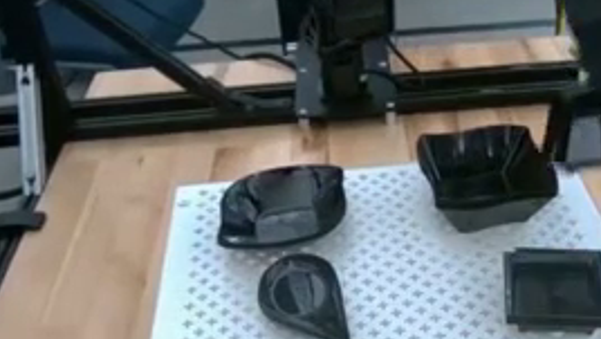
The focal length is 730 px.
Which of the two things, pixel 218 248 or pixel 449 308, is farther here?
pixel 218 248

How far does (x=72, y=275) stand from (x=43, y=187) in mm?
169

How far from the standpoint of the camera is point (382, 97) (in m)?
0.901

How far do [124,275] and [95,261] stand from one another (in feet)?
0.141

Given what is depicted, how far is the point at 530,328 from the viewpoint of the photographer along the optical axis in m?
0.433

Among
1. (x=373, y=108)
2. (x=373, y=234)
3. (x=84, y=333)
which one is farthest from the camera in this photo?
(x=373, y=108)

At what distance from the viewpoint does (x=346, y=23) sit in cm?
79.3

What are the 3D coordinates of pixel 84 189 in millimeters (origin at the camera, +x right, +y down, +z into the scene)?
(-245, 25, 849)

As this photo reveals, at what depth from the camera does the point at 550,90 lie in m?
0.905

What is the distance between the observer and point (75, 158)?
90.4cm

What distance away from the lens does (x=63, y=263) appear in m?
0.743

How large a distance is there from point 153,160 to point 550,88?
0.497 meters

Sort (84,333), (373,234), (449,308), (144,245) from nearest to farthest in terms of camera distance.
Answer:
(449,308), (373,234), (84,333), (144,245)

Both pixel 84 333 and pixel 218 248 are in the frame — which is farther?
pixel 84 333

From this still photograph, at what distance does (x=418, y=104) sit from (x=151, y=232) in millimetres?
366

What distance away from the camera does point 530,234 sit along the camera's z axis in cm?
50.3

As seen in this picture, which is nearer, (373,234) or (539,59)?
(373,234)

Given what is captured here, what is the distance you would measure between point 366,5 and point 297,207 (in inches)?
13.54

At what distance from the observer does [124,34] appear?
86.6 centimetres

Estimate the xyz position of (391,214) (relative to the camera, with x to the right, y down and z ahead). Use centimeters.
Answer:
(6.9, 3.4, 54.1)

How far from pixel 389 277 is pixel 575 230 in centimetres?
14.0

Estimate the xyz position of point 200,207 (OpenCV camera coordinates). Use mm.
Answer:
(-76, 31, 569)

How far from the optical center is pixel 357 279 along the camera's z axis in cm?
48.6
